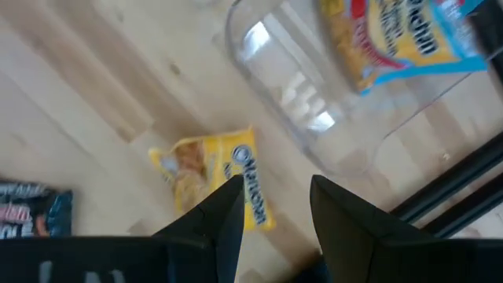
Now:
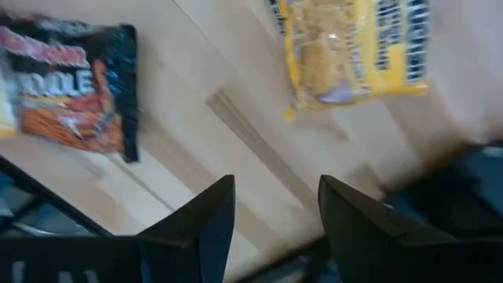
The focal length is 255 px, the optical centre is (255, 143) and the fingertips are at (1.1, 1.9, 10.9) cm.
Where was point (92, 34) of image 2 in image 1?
[37, 197]
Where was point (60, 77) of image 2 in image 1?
[8, 228]
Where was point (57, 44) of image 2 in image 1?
[8, 205]
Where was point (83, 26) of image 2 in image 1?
[31, 187]
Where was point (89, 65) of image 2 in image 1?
[31, 218]
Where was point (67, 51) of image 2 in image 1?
[16, 210]
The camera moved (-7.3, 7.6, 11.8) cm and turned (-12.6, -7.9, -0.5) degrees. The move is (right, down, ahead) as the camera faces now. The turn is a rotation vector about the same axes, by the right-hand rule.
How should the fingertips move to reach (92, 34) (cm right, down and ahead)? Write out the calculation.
In image 1: (37, 197)
Lens distortion: small
Without the rotation = (37, 197) rotated by (12.6, 7.9, 0.5) degrees = (95, 136)
Disparity in y = 136 - 34 = 102 px
Pixels from centre = 136 - 143 = -7 px
Depth = (focal length * move down - pixels from centre * move ahead) / disparity = (255 * 7.6 - (-7) * 11.8) / 102 = (1938 - (-82.6)) / 102 = 2020.6 / 102 = 19.8 cm
Right of the camera ~ -12.9 cm
Down from the camera ~ -8.6 cm
From the fingertips = (right, down, depth) - fingertips = (-12.9, -8.6, 19.8) - (1.1, 1.9, 10.9) = (-14.0, -10.5, 8.9) cm
Between the fingers? no
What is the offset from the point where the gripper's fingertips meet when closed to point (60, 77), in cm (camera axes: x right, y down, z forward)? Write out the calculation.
In image 1: (8, 228)
Lens distortion: small
Without the rotation = (8, 228) rotated by (12.6, 7.9, 0.5) degrees = (76, 162)
Disparity in y = 162 - 77 = 85 px
Pixels from centre = 162 - 143 = 19 px
Depth = (focal length * move down - pixels from centre * move ahead) / disparity = (255 * 7.6 - 19 * 11.8) / 85 = (1938 - 224.2) / 85 = 1713.8 / 85 = 20.2 cm
Right of the camera ~ -15.7 cm
Down from the camera ~ -5.4 cm
From the fingertips = (right, down, depth) - fingertips = (-15.7, -5.4, 20.2) - (1.1, 1.9, 10.9) = (-16.8, -7.3, 9.3) cm
Between the fingers? no
